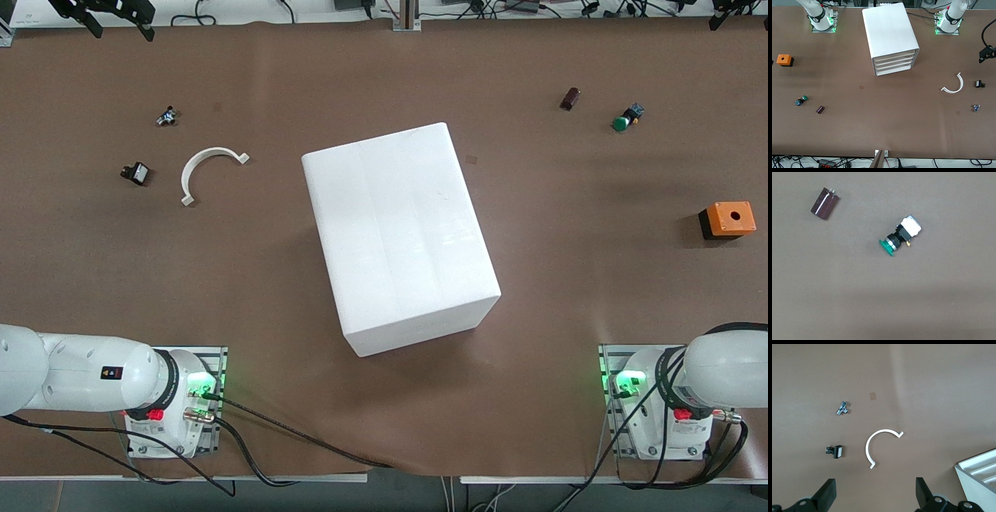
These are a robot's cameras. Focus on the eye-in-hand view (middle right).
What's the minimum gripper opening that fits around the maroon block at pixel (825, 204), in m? 0.034
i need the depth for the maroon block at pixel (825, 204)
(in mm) 502
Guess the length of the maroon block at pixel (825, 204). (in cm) 5.3
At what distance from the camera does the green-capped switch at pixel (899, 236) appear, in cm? 50.9
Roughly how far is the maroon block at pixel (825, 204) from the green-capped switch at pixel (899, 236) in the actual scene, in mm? 147
